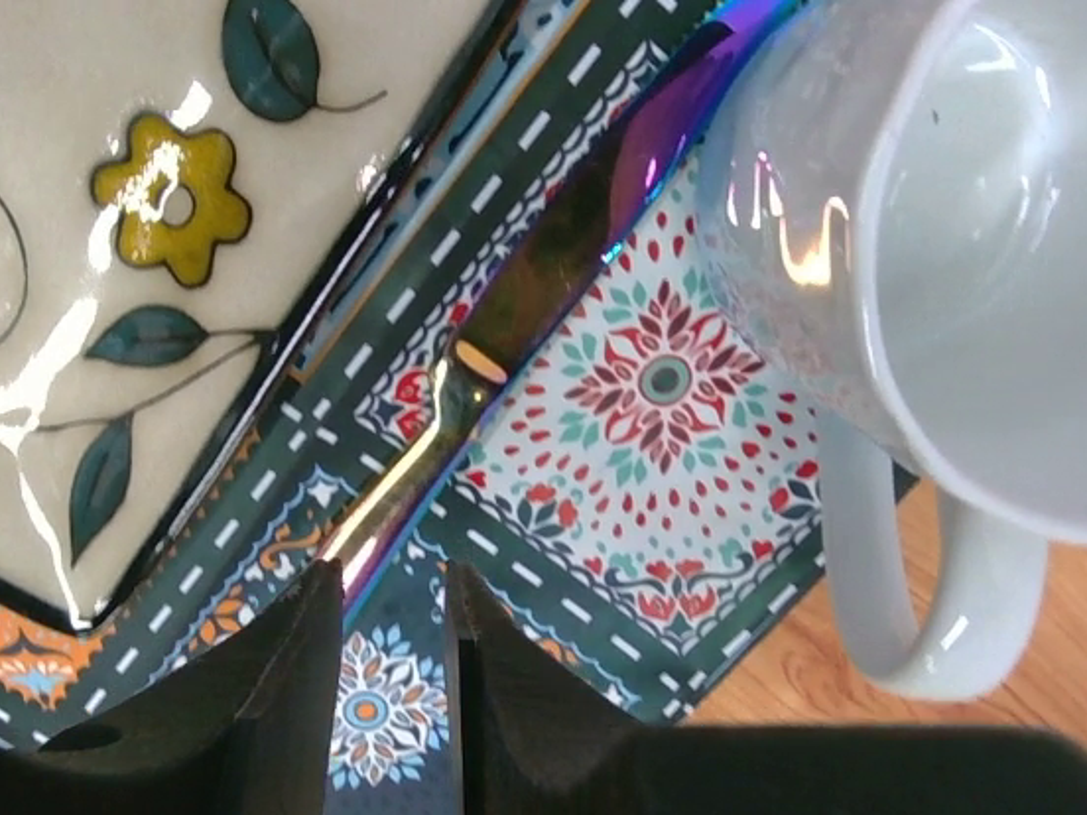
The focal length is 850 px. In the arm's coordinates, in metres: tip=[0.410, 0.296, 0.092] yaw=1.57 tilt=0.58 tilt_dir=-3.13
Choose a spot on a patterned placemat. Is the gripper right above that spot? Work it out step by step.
Patterned placemat: at (627, 502)
Spot straight below the gripper: (404, 476)
Gap right in the picture ≈ 0.055 m
Gap up in the picture ≈ -0.007 m
Picture right, in the arm's axes = (cos(yaw), sin(yaw)) = (cos(1.57), sin(1.57)) = (0.001, 1.000)
Picture up, in the arm's axes = (-sin(yaw), cos(yaw)) = (-1.000, 0.001)
Move = gap right * picture right + gap up * picture up = 0.055 * (0.001, 1.000) + (-0.007) * (-1.000, 0.001) = (0.007, 0.055) m
New position = tip + move = (0.410, 0.296) + (0.007, 0.055) = (0.417, 0.351) m
Length of the move = sqrt(0.007^2 + 0.055^2) = 0.055 m
Lined up (within 0.02 m)? 0.055 >= 0.02, so no
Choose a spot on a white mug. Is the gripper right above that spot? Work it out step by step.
White mug: at (987, 207)
Spot straight below the gripper: (404, 476)
Gap right in the picture ≈ 0.127 m
Gap up in the picture ≈ 0.063 m
Picture right, in the arm's axes = (cos(yaw), sin(yaw)) = (cos(1.57), sin(1.57)) = (0.001, 1.000)
Picture up, in the arm's axes = (-sin(yaw), cos(yaw)) = (-1.000, 0.001)
Move = gap right * picture right + gap up * picture up = 0.127 * (0.001, 1.000) + 0.063 * (-1.000, 0.001) = (-0.063, 0.127) m
New position = tip + move = (0.410, 0.296) + (-0.063, 0.127) = (0.347, 0.423) m
Length of the move = sqrt((-0.063)^2 + 0.127^2) = 0.142 m
Lined up (within 0.02 m)? 0.142 >= 0.02, so no
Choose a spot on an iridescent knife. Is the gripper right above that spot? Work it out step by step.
Iridescent knife: at (615, 182)
Spot straight below the gripper: (404, 476)
Gap right in the picture ≈ 0.047 m
Gap up in the picture ≈ 0.068 m
Picture right, in the arm's axes = (cos(yaw), sin(yaw)) = (cos(1.57), sin(1.57)) = (0.001, 1.000)
Picture up, in the arm's axes = (-sin(yaw), cos(yaw)) = (-1.000, 0.001)
Move = gap right * picture right + gap up * picture up = 0.047 * (0.001, 1.000) + 0.068 * (-1.000, 0.001) = (-0.068, 0.047) m
New position = tip + move = (0.410, 0.296) + (-0.068, 0.047) = (0.342, 0.343) m
Length of the move = sqrt((-0.068)^2 + 0.047^2) = 0.083 m
Lined up (within 0.02 m)? 0.083 >= 0.02, so no
